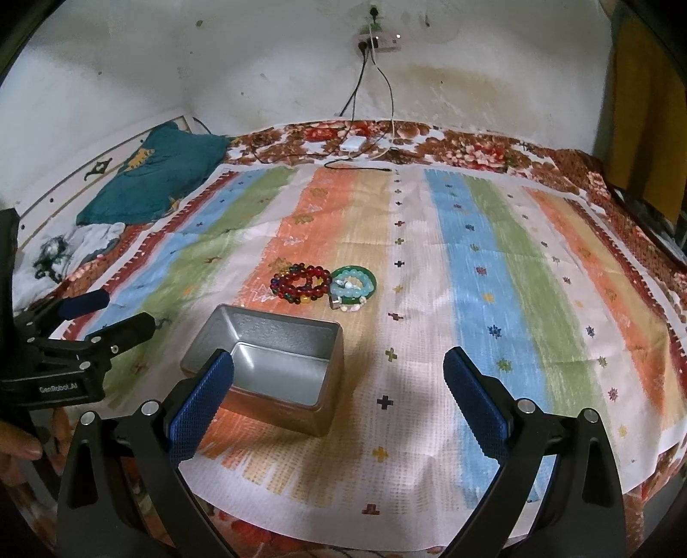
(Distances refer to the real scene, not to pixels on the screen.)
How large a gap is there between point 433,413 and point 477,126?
1.132m

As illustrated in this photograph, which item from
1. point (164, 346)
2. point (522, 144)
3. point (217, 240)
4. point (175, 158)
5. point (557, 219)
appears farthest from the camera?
point (522, 144)

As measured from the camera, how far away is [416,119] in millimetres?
929

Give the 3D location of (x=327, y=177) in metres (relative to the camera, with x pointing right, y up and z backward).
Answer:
(-0.042, 0.290, -0.694)

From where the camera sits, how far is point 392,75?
813mm

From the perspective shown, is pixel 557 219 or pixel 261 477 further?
pixel 557 219

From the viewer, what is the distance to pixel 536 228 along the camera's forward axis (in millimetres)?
489

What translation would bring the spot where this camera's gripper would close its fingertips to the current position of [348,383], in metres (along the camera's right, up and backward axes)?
(0.006, -0.071, -0.137)

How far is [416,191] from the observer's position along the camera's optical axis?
0.615 m

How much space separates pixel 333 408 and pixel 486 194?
652 millimetres

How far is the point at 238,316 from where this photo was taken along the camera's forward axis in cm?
27.8

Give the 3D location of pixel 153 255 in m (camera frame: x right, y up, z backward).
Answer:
(-0.420, 0.058, -0.477)

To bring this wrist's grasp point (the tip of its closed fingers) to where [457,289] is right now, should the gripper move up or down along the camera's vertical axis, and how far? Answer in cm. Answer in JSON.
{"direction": "up", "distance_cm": 2.5}

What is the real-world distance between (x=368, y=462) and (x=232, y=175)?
890 millimetres

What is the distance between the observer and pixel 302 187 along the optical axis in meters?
0.655

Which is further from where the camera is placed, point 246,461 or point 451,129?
point 451,129

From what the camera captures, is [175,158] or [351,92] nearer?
[175,158]

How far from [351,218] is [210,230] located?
0.316 meters

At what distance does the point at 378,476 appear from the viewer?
18.2 centimetres

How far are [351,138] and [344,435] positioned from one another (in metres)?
0.997

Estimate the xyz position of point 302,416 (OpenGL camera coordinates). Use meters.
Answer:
(-0.033, -0.110, -0.194)

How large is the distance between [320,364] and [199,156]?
92.4 cm

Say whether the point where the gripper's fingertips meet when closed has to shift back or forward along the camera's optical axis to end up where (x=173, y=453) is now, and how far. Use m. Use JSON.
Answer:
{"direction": "back", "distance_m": 0.076}

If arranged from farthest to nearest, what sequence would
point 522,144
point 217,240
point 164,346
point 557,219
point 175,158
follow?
point 522,144 → point 175,158 → point 557,219 → point 217,240 → point 164,346

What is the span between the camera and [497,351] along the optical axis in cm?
27.9

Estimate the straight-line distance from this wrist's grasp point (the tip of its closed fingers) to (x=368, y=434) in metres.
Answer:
0.142

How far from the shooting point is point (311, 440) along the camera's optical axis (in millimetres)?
218
